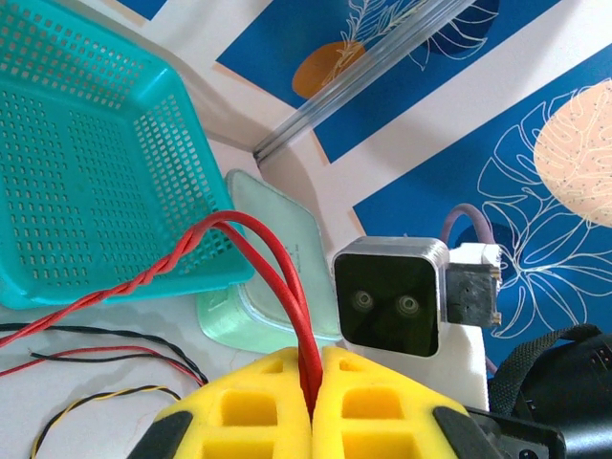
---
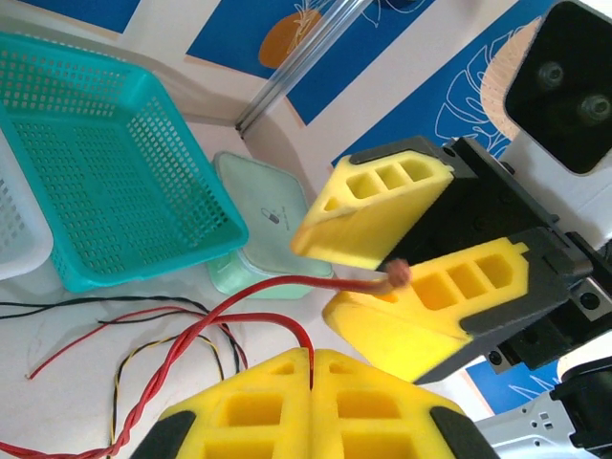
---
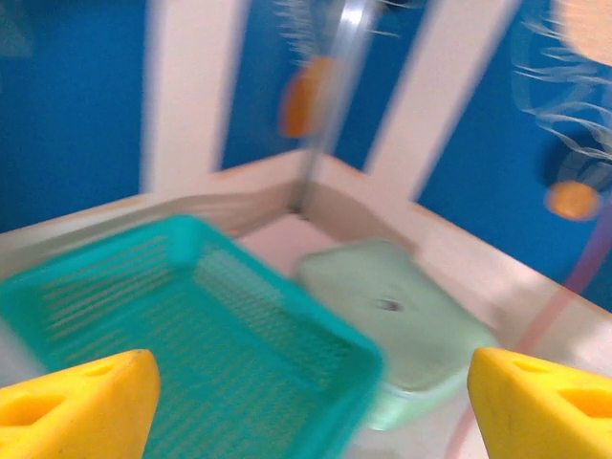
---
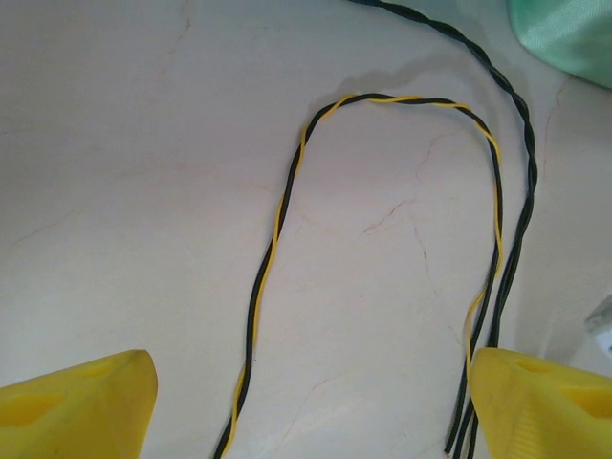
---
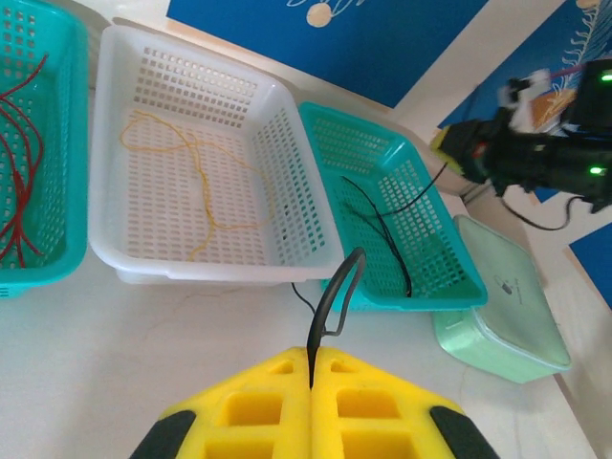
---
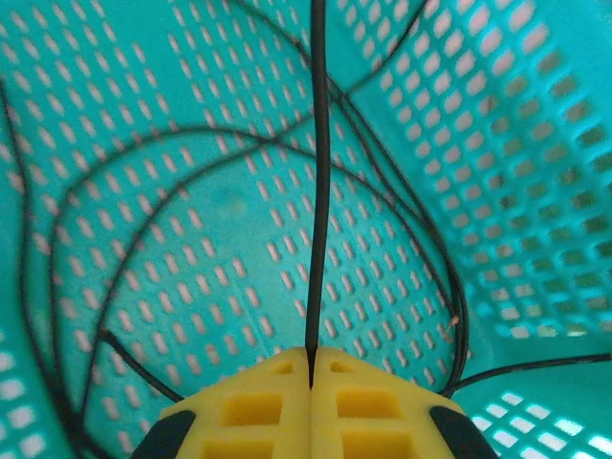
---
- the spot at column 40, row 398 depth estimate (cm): 14.0
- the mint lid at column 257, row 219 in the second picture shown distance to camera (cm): 64.2
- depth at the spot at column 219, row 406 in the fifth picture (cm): 6.6
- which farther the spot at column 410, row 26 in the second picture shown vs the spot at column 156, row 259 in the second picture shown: spot at column 410, row 26 in the second picture shown
